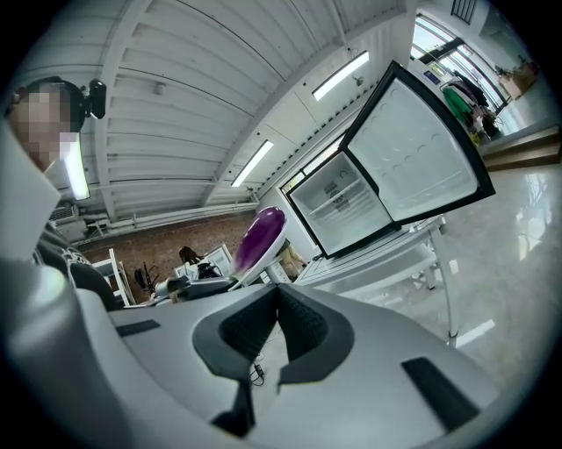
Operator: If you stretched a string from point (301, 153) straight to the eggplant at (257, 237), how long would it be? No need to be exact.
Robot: 3.7 m.
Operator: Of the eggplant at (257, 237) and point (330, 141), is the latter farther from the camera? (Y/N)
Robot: Y.
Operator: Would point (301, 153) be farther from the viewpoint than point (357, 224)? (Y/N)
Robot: Y.
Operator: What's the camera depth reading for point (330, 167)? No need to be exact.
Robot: 0.7 m.
